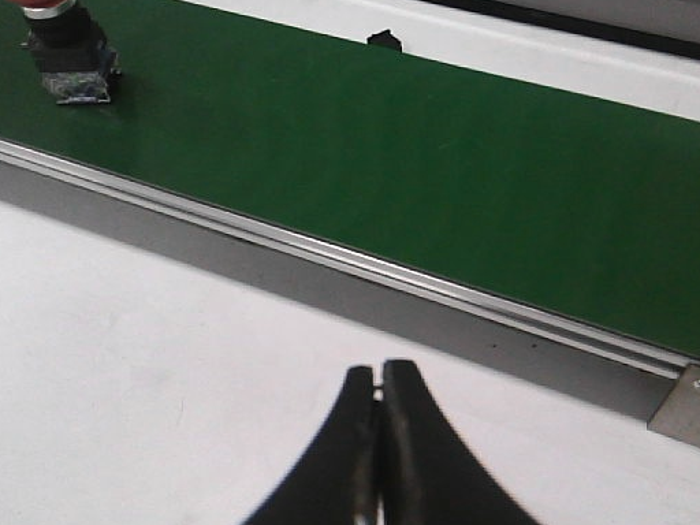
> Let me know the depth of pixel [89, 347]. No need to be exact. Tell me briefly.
From the viewpoint of this photo, pixel [89, 347] is 39 centimeters away.
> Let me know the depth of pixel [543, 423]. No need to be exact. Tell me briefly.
From the viewpoint of this photo, pixel [543, 423] is 34 centimeters away.
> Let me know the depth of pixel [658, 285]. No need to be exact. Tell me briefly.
From the viewpoint of this photo, pixel [658, 285] is 30 centimeters away.
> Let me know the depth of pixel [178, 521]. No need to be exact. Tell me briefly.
From the viewpoint of this photo, pixel [178, 521] is 33 centimeters away.
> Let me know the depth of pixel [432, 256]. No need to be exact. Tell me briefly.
From the viewpoint of this photo, pixel [432, 256] is 32 centimeters away.
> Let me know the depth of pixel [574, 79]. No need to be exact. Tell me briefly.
From the viewpoint of this photo, pixel [574, 79] is 49 centimeters away.
